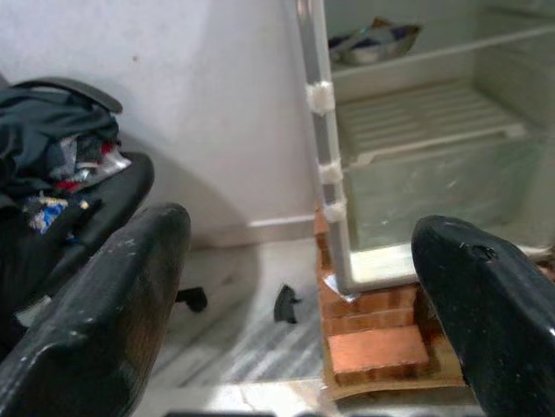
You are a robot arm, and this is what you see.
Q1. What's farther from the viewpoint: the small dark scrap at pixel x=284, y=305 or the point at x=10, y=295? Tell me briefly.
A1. The small dark scrap at pixel x=284, y=305 sits farther back.

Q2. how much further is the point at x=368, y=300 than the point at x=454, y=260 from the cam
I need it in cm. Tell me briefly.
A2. The point at x=368, y=300 is 69.6 cm farther back.

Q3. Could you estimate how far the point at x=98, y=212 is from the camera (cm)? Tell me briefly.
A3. I'd estimate 72.8 cm.

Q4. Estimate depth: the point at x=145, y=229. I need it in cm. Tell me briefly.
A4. I'd estimate 7.6 cm.

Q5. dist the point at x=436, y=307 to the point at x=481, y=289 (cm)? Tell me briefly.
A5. Straight line: 2.0 cm.

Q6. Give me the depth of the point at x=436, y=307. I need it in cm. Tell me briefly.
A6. About 8.8 cm.

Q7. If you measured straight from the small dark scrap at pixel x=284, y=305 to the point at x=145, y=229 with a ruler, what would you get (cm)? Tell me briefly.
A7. It comes to 96.7 cm.

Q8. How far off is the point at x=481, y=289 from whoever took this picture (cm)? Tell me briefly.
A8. I'd estimate 7.0 cm.

